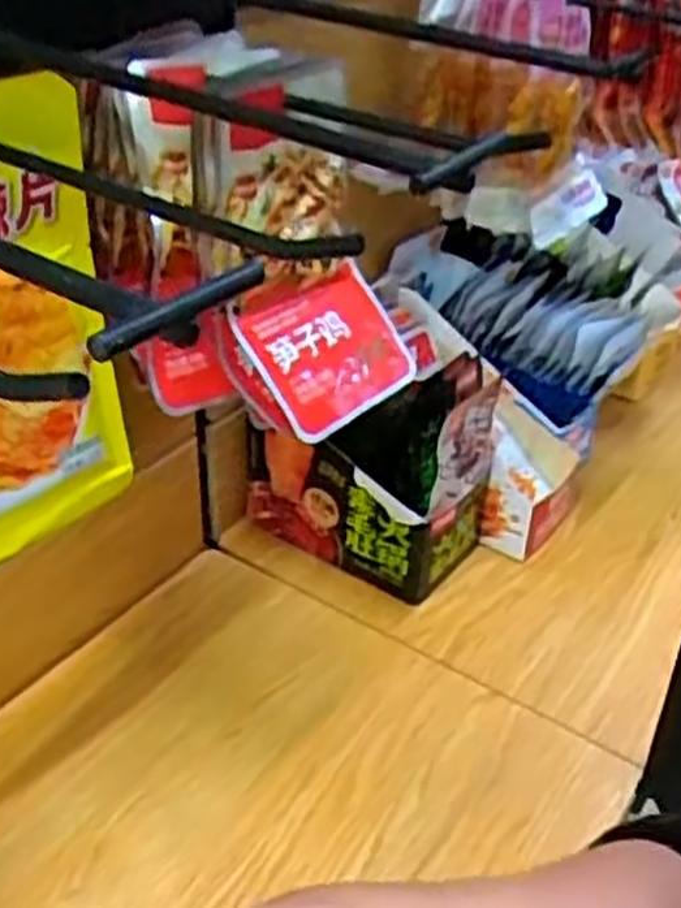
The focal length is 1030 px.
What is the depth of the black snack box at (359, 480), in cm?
66.7
